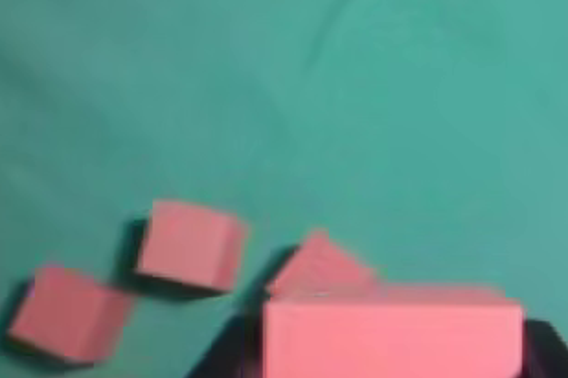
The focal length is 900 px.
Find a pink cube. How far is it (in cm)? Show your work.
Location: (70, 316)
Endpoints: (25, 297), (118, 336)
Span in the image = sqrt((118 - 25)^2 + (336 - 297)^2) = 101 px
Real span: about 4.0 cm
Depth = focal length * real span / span in the image = 900 * 4.0 / 101 = 35.6 cm
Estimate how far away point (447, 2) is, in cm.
41.5
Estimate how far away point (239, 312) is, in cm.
37.9
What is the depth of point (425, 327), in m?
0.105
